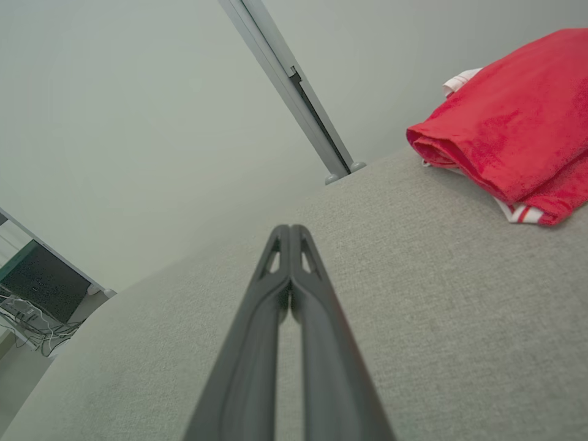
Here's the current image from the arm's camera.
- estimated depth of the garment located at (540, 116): 220 millimeters
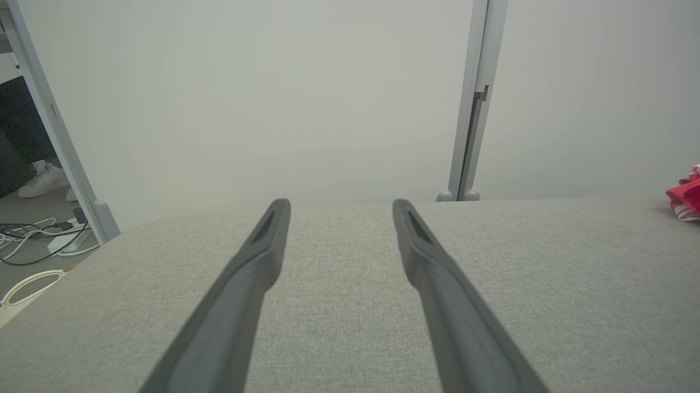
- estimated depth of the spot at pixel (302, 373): 188 millimeters
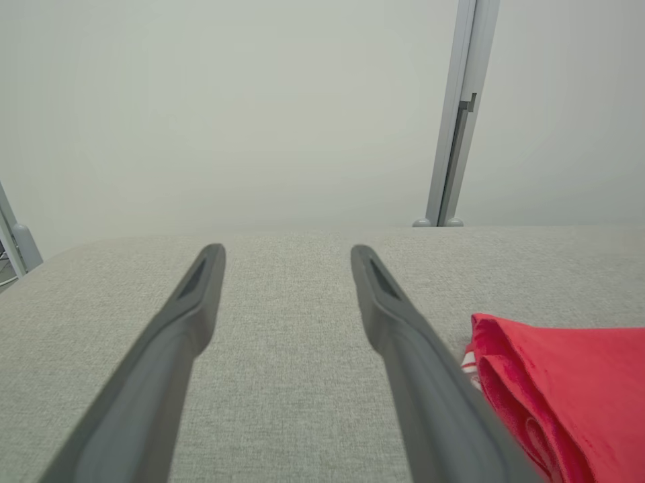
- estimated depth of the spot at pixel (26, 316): 295 millimeters
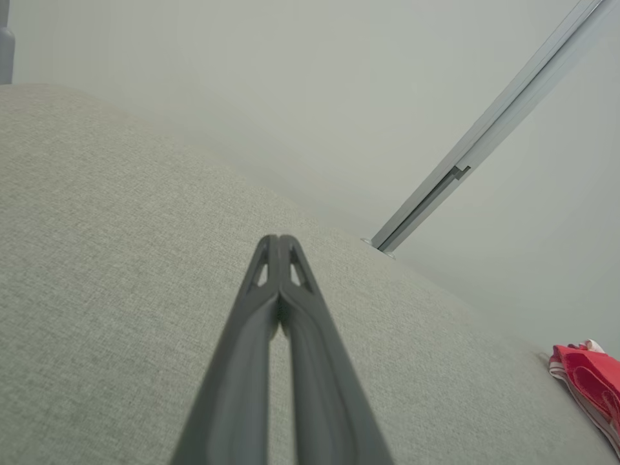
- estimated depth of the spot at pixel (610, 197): 701 millimeters
